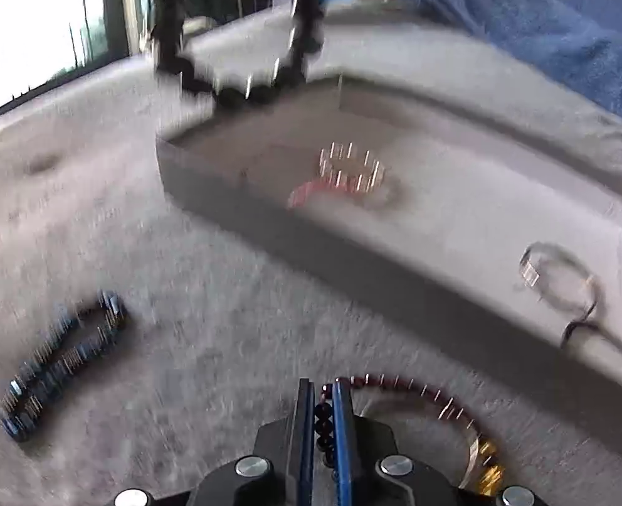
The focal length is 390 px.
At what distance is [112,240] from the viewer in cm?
18.8

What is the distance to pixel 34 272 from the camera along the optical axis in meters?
0.17

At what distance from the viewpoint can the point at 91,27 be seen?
152.5 cm

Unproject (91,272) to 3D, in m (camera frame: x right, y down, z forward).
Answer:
(-0.110, 0.007, 0.171)

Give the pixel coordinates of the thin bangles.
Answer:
(563,277)

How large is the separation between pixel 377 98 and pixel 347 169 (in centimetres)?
10.0

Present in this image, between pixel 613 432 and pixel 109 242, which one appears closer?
pixel 613 432

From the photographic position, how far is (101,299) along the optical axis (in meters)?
0.16

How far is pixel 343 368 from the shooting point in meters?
0.14

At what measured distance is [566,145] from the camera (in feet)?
1.10

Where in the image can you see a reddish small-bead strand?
[412, 390]

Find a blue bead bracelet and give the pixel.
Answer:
(64,355)

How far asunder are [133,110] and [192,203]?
18.9 centimetres

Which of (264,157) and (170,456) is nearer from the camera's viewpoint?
(170,456)

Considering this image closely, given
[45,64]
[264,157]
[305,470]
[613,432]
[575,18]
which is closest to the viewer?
[305,470]

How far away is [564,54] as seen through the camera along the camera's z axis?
640 mm

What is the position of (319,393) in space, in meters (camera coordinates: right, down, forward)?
(0.003, 0.049, 0.130)

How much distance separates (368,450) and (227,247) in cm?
12.7

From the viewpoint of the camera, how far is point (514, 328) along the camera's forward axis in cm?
11.3

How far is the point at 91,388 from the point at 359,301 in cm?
11.5
